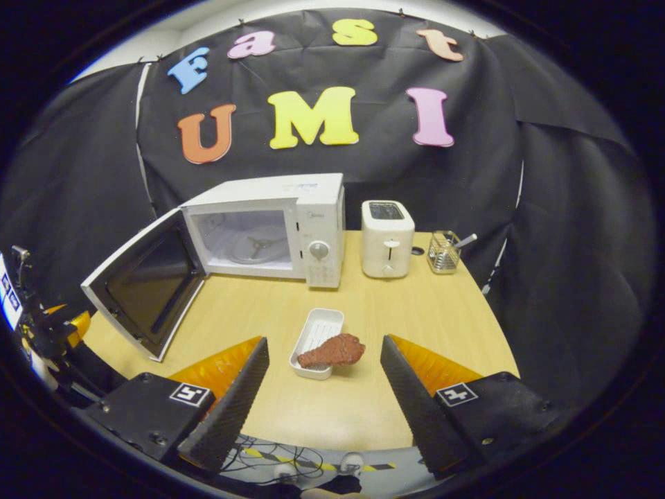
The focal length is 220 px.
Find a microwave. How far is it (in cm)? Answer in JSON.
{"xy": [258, 227], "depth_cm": 73.9}
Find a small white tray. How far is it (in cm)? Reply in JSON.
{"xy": [323, 326], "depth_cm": 41.6}
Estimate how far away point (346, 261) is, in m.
0.643
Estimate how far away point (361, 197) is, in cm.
86.1
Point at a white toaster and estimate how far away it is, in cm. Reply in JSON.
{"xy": [387, 222], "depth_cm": 50.8}
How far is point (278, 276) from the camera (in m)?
0.564
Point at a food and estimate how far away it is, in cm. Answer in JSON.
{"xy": [341, 351], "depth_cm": 29.0}
